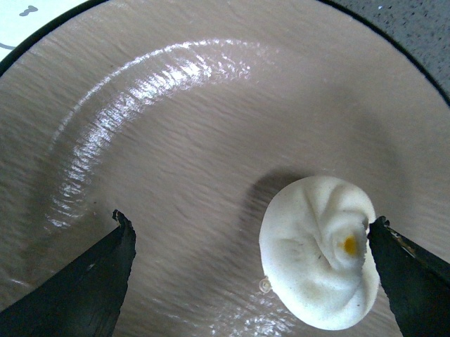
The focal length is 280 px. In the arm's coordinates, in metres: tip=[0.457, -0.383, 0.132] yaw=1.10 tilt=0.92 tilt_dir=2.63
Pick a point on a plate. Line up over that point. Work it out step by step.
Plate: pixel (172, 114)
Going straight down, the gripper lands at: (242, 240)
Gap right in the picture ~ -0.033 m
Gap up in the picture ~ 0.055 m
Picture right, in the arm's axes = (cos(yaw), sin(yaw)) = (cos(1.10), sin(1.10)) = (0.454, 0.891)
Picture up, in the arm's axes = (-sin(yaw), cos(yaw)) = (-0.891, 0.454)
Move = gap right * picture right + gap up * picture up = -0.033 * (0.454, 0.891) + 0.055 * (-0.891, 0.454) = (-0.064, -0.004) m
New position = tip + move = (0.457, -0.383) + (-0.064, -0.004) = (0.393, -0.387) m
Length of the move = sqrt((-0.064)**2 + (-0.004)**2) = 0.064 m
Lined up already (within 0.02 m)? 0.064 >= 0.02, so no
